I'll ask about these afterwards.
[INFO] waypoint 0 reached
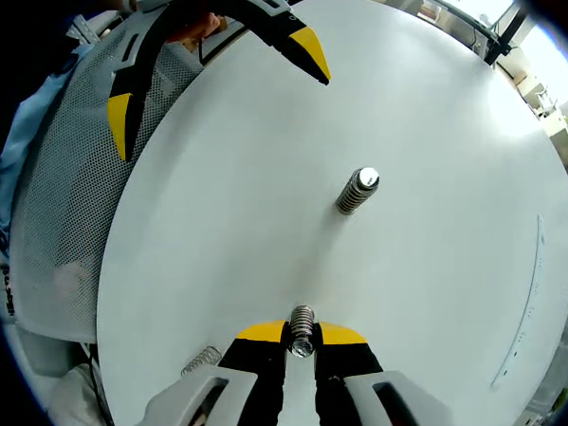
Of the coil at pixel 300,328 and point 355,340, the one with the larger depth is the coil at pixel 300,328.
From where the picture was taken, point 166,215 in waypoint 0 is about 6.6 inches away.
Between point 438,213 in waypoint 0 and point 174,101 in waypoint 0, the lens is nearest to point 438,213 in waypoint 0.
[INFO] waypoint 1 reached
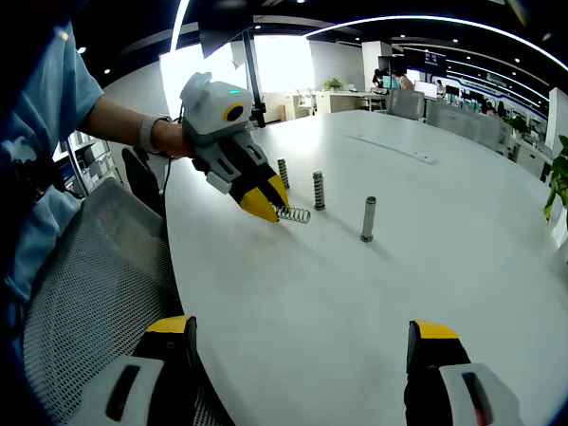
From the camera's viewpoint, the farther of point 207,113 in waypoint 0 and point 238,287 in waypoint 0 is point 207,113 in waypoint 0.
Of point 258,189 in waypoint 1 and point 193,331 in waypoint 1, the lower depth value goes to point 193,331 in waypoint 1.
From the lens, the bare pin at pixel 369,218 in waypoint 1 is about 8.3 inches away.
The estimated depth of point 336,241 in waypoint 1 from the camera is 9.5 inches.
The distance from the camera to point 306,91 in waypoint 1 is 170.1 inches.
